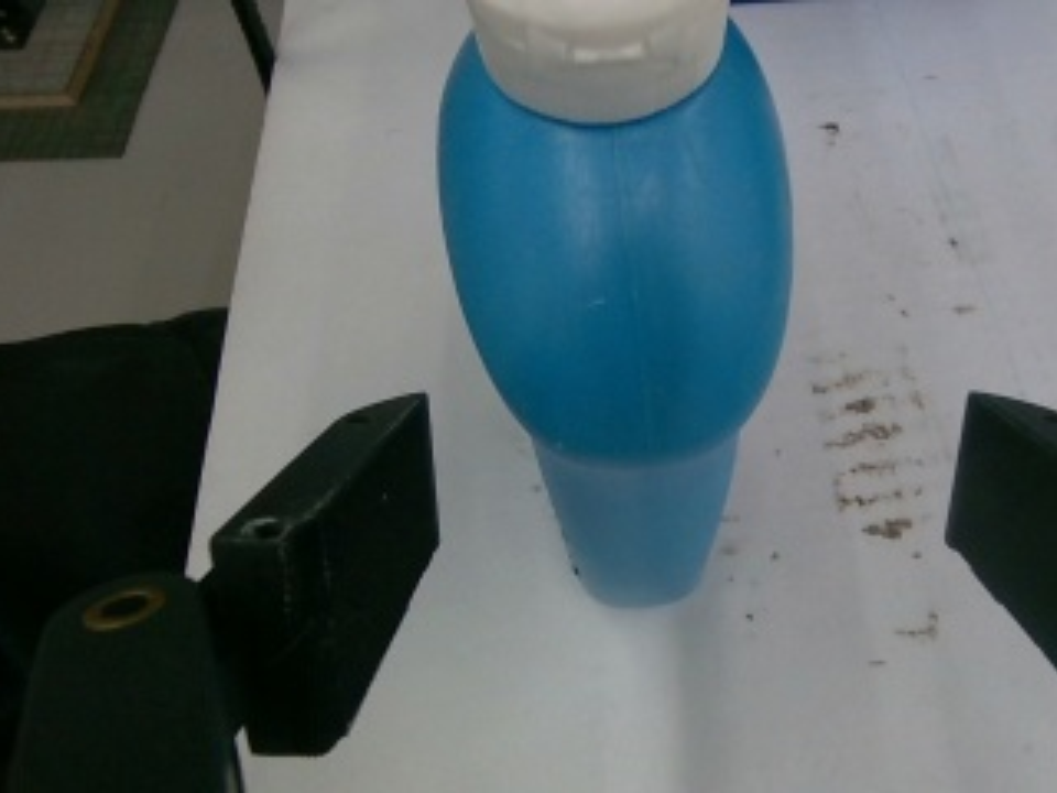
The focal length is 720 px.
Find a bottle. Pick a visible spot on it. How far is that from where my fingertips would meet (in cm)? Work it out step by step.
Where the fingertips would meet: at (683, 437), depth ≈ 11.2 cm
Bottle: at (622, 279), depth ≈ 9.3 cm
Ahead = object depth - fingertip depth = 9.3 - 11.2 = -1.9 cm
Right of the fingertips ≈ -0.9 cm
Down from the fingertips ≈ -2.2 cm
Straight-line distance = √(ahead² + right² + down²) = √((-1.9)² + (-0.9)² + (-2.2)²) = 3.0 cm
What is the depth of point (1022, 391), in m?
0.261
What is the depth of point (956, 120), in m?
0.319
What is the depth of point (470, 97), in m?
0.095
